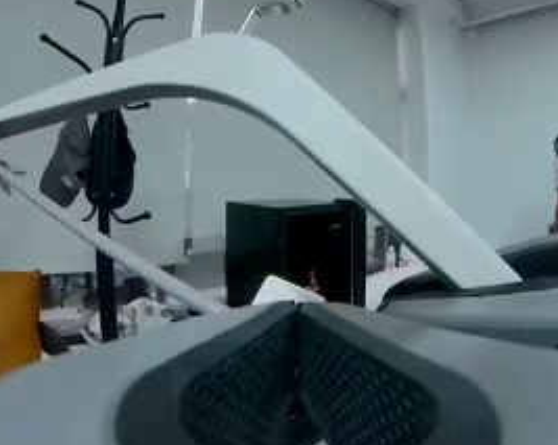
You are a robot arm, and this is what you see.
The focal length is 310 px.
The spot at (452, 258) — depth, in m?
0.108

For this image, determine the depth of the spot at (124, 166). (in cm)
85.9

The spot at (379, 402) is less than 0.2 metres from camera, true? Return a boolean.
True

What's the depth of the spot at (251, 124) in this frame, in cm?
159.8

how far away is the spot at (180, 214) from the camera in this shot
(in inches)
56.7

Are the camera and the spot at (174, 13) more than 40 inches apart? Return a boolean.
True

